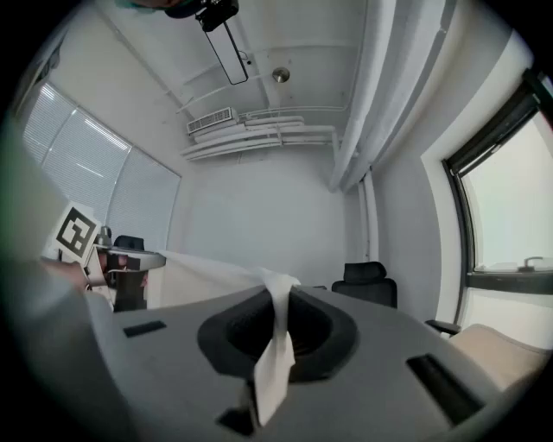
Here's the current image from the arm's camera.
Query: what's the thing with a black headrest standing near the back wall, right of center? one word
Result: Chair
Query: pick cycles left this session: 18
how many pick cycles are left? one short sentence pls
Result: There are 18 pick cycles left.
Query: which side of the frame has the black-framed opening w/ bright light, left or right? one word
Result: Right
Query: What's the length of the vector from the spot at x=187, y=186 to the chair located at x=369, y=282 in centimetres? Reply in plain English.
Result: Just about 326cm.
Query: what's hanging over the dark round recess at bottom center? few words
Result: a white strip
